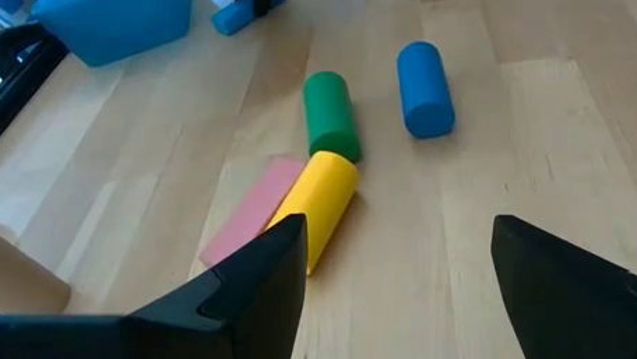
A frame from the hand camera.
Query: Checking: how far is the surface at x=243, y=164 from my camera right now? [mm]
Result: 305 millimetres
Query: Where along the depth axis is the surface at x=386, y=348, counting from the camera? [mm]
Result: 200 millimetres
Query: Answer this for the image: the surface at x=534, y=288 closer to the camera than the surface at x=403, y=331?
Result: Yes
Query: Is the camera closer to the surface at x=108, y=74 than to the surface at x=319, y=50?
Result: No
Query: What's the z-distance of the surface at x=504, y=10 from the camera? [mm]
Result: 333 millimetres
